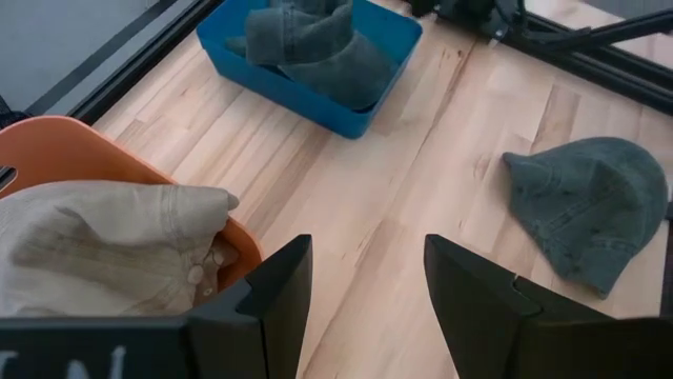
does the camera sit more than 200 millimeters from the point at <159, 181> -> Yes.
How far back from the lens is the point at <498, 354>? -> Its depth is about 67 millimeters.
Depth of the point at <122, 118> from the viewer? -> Its depth is about 445 millimeters.
